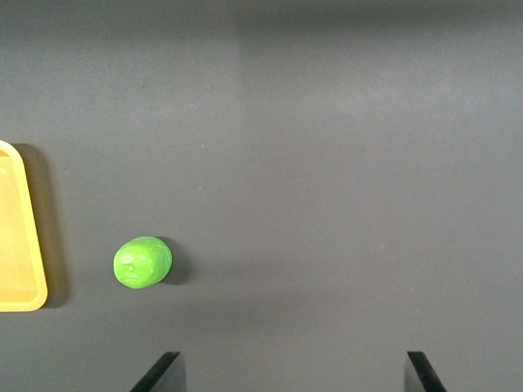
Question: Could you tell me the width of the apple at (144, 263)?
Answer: About 8.4 cm

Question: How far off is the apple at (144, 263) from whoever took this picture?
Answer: About 53.1 cm

